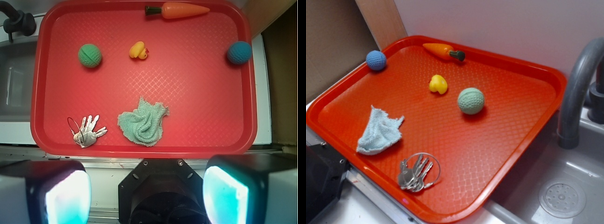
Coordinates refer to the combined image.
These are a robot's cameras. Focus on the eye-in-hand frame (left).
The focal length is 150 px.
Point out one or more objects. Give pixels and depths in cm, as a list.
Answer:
- tray [42, 93]: 28.1 cm
- blue ball [239, 52]: 25.6 cm

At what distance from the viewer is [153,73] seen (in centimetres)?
28.7

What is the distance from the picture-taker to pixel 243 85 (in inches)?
10.99

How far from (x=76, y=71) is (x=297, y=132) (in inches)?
15.78

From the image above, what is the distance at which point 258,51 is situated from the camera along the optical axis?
0.294 metres

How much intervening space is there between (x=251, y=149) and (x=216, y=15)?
27.4cm

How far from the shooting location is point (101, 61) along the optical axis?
11.37 inches

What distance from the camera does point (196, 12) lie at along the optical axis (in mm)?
287

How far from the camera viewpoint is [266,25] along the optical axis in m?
0.235

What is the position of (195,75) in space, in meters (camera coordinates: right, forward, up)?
(0.102, 0.287, 0.074)

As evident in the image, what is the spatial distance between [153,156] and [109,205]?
123mm

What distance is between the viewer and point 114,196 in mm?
274

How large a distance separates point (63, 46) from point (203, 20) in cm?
28.3

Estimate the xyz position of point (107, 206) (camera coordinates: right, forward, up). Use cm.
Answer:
(-6.2, 27.3, -16.7)

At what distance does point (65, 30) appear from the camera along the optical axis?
29.4 centimetres
